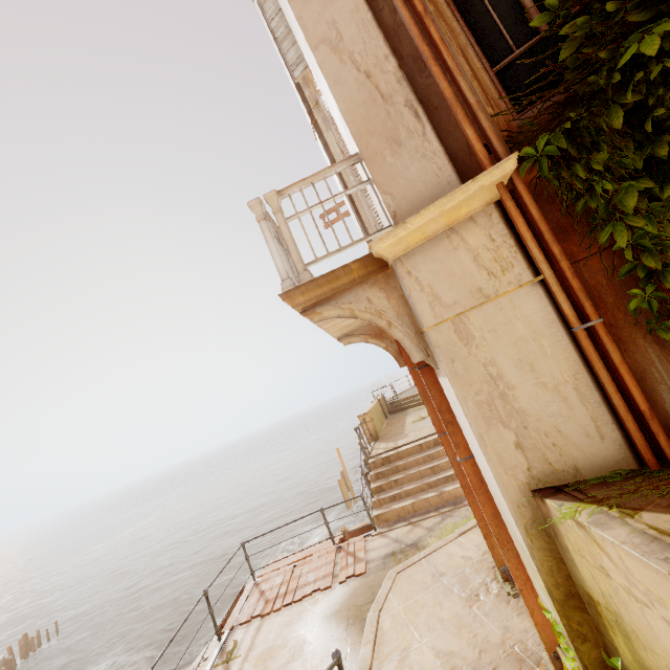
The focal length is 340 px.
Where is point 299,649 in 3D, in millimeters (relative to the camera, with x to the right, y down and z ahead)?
(-574, 5150, 5484)

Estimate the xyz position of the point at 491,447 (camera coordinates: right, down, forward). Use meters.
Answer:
(1.32, 0.95, 2.84)

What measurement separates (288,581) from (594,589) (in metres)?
7.29

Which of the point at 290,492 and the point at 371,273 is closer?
the point at 371,273

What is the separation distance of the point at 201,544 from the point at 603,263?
50.8 meters

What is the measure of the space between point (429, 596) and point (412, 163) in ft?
19.9

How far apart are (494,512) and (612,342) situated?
2183 millimetres

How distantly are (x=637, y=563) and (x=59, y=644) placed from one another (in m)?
44.4

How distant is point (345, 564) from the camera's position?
7422mm

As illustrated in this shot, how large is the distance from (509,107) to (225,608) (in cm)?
3076

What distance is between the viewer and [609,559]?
1956 millimetres

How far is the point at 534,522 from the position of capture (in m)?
2.71

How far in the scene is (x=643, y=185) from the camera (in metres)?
2.22

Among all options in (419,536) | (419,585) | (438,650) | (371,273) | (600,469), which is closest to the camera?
(600,469)

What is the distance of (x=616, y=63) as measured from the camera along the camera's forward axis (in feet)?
7.63

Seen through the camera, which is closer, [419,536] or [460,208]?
[460,208]

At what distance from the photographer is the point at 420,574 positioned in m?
5.82

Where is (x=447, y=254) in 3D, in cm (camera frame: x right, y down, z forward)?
(99, -70, 295)

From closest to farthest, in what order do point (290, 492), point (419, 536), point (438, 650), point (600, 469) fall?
point (600, 469), point (438, 650), point (419, 536), point (290, 492)

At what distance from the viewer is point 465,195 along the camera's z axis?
2.74 meters

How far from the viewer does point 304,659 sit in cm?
524

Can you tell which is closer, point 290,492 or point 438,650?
point 438,650

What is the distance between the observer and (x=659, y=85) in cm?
211
